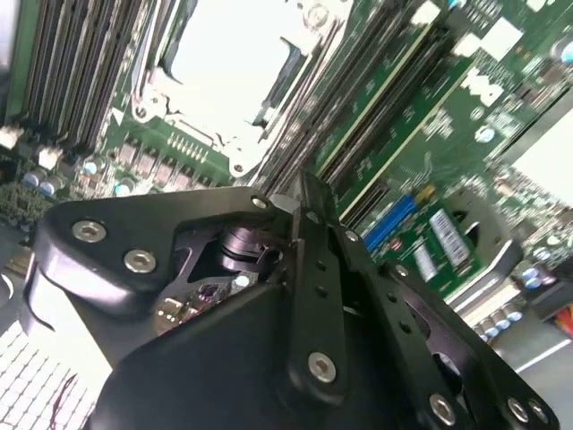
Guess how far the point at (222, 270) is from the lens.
approximately 10.9cm
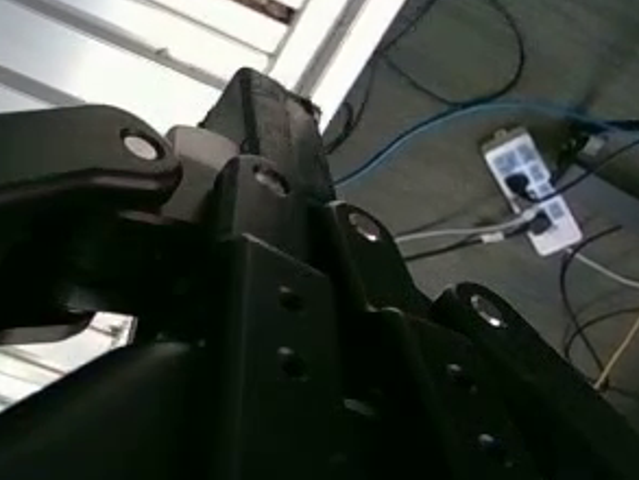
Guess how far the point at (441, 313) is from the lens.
approximately 12.7cm
